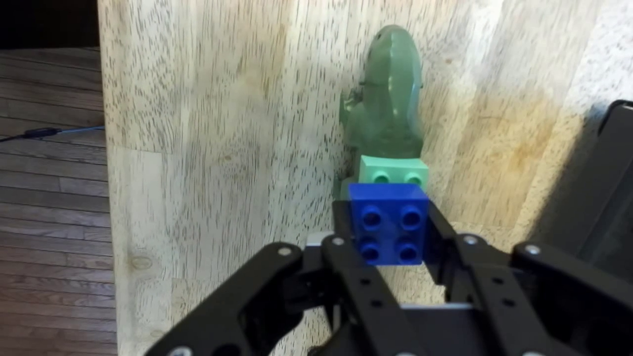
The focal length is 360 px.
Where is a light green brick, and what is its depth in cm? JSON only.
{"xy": [381, 169], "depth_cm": 18.0}
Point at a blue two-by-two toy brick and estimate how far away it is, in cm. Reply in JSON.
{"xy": [389, 205], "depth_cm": 14.8}
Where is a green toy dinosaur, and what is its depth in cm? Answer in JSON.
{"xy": [379, 117], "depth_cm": 18.7}
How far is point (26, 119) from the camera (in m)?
1.095
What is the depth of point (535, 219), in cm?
28.3
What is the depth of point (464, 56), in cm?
23.2
